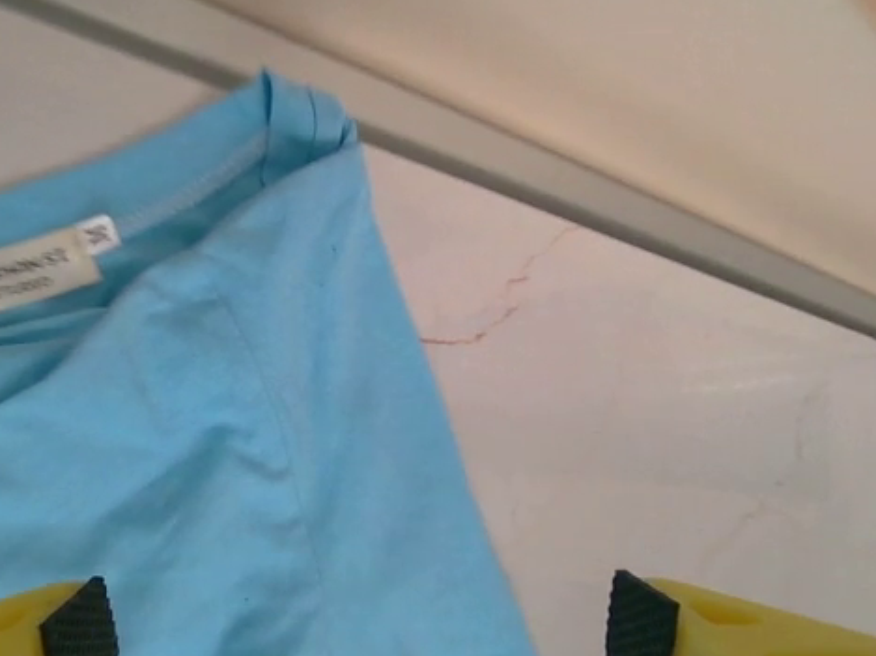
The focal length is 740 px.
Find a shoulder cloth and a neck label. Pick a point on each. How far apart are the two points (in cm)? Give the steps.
Shoulder cloth: pixel (251, 513), depth ≈ 22.7 cm
Neck label: pixel (14, 279), depth ≈ 19.9 cm
Gap in the image plane ≈ 9.3 cm
Depth gap = 22.7 - 19.9 = 2.8 cm
Distance = √(gap in the image plane² + depth gap²) = √(9.3² + 2.8²) = 9.7 cm
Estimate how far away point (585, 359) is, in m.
0.314
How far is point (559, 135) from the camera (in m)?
0.319
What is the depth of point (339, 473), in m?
0.244
